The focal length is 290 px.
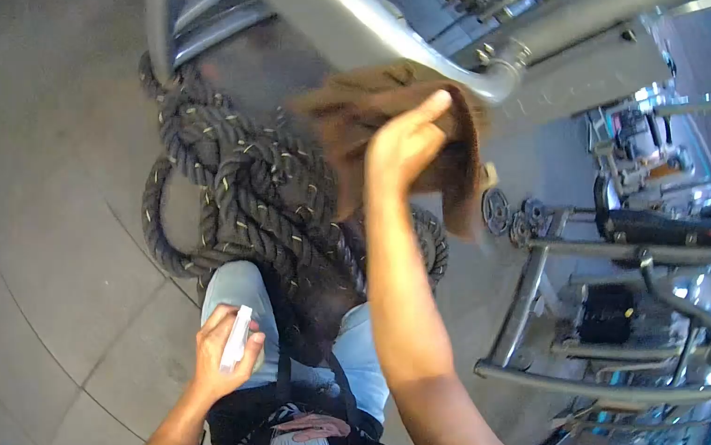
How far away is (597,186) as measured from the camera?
3.681 feet

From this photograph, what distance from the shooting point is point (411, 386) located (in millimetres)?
288

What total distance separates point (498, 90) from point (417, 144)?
0.19 meters

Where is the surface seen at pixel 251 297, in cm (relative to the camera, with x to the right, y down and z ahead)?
(-22.4, 16.2, 58.2)

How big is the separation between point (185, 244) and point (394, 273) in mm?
566

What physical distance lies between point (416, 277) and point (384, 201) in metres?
0.09

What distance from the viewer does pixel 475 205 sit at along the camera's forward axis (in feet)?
3.93

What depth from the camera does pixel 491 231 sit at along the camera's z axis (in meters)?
1.22

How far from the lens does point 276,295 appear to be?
0.71m

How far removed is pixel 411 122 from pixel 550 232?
5.283 feet

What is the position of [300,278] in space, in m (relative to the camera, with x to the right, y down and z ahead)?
(-0.143, 0.147, 0.740)

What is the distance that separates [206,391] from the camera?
0.28 metres

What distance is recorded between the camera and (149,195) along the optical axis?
0.60 meters

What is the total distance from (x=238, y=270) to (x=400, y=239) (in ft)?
1.55

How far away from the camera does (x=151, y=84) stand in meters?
0.59

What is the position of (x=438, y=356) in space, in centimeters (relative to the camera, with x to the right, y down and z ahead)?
(9.3, 15.1, 29.1)

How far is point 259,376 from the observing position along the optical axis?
452mm
